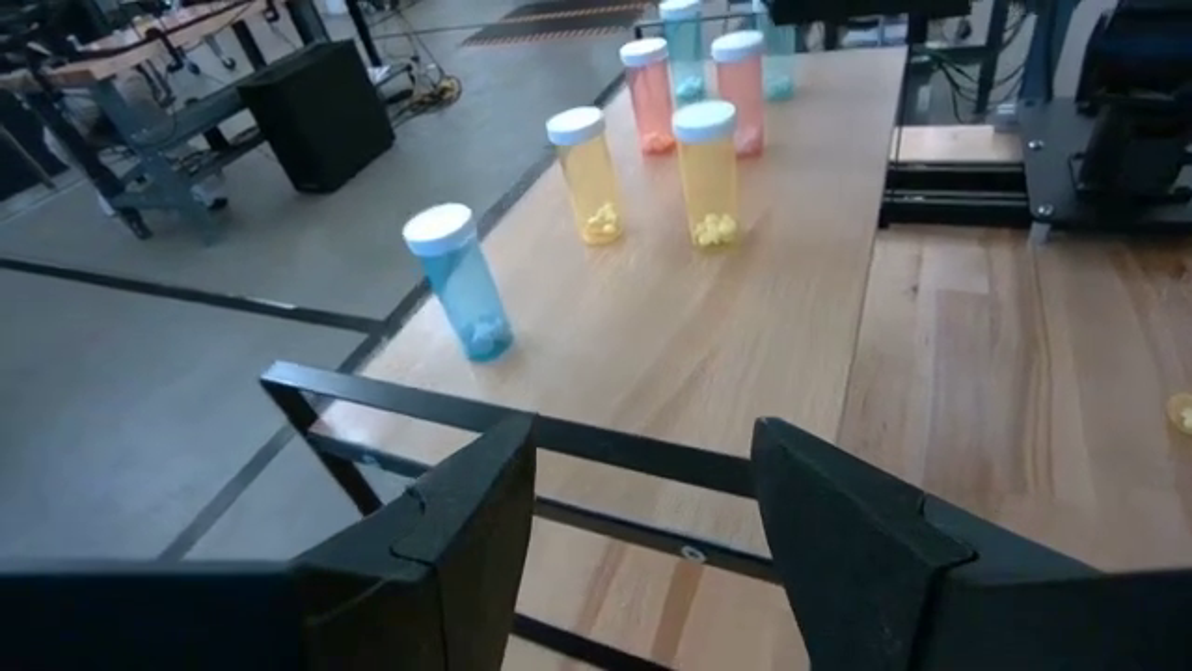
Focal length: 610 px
Using the blue bottle seen at (690,86) as the baseline, is the yellow bottle seen at (701,122) farther from the camera or closer to it? Answer: closer
Is the yellow bottle seen at (701,122) too wide for the fingers, given they open to 0.99 centimeters? Answer: Yes
